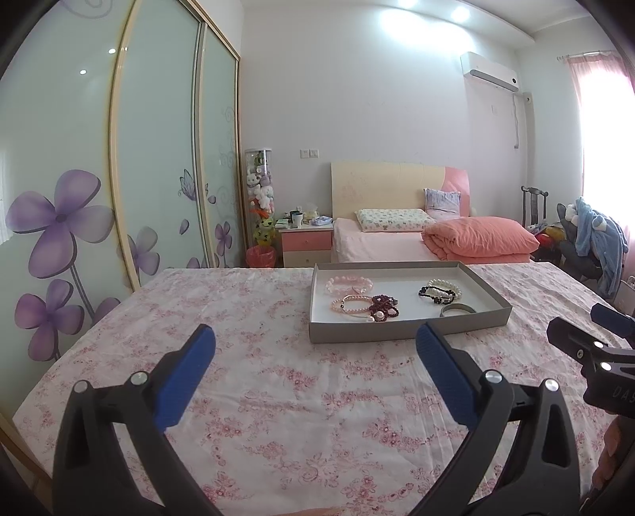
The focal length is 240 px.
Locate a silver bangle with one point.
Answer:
(458, 307)

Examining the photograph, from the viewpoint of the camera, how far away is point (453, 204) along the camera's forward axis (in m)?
2.113

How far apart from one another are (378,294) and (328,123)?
2.142 metres

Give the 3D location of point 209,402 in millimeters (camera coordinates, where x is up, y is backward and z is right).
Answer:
(-157, -214, -117)

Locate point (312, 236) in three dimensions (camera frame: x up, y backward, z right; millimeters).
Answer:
(189, -2085, -32)

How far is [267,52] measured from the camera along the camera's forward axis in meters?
1.788

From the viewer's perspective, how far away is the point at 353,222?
2.177 metres

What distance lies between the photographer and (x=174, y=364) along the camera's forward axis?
2.82 inches

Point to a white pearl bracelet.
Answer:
(444,287)

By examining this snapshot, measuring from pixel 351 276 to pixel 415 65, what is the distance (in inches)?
104.45

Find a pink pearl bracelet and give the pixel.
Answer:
(351, 304)

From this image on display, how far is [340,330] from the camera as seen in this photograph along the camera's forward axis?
30.5 cm

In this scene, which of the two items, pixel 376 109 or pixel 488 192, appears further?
pixel 488 192

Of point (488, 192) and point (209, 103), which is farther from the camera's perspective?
point (488, 192)

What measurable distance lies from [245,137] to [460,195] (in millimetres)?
2280

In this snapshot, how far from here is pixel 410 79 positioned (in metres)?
1.877

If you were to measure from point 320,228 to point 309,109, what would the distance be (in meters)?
1.179

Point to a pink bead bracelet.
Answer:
(349, 282)

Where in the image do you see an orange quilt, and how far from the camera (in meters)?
(476, 237), 1.152 meters

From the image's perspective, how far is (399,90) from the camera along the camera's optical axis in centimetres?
193.2

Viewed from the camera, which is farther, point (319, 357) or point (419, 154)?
point (419, 154)

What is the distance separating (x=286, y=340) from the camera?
1.063ft

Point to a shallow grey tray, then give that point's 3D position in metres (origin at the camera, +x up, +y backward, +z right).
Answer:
(397, 332), at (-0.099, -0.305, 0.108)
